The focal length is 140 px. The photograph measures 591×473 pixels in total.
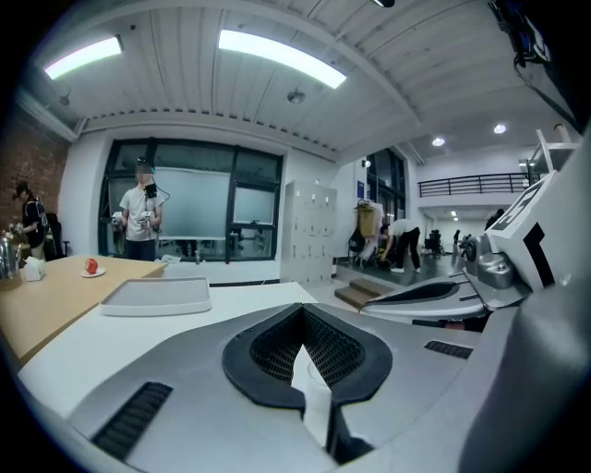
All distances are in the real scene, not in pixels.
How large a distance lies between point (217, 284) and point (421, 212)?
9.096 meters

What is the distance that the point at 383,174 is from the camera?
4.571m

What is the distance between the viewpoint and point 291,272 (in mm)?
2179

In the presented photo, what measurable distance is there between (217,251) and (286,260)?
1278 millimetres

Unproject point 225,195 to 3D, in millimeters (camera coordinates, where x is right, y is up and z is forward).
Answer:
(-1343, 712, 2300)

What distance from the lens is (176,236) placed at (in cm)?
193.3

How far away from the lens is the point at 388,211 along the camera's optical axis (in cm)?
473.2

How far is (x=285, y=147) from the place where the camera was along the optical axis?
242.9 centimetres

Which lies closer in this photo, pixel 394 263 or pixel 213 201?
pixel 213 201

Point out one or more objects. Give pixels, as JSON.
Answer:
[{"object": "person", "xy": [141, 218]}, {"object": "cup", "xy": [312, 389]}]

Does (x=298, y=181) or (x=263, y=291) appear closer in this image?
(x=263, y=291)

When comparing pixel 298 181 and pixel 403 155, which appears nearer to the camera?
pixel 298 181

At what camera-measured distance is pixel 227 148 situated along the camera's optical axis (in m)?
2.215

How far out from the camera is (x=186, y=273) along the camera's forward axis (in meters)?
1.736

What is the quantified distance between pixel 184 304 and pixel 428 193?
28.488 feet

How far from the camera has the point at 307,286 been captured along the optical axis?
2.332 meters

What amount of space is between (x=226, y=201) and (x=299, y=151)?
173.0 cm

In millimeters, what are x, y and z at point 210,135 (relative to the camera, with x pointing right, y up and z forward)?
(-1540, 1703, 1843)
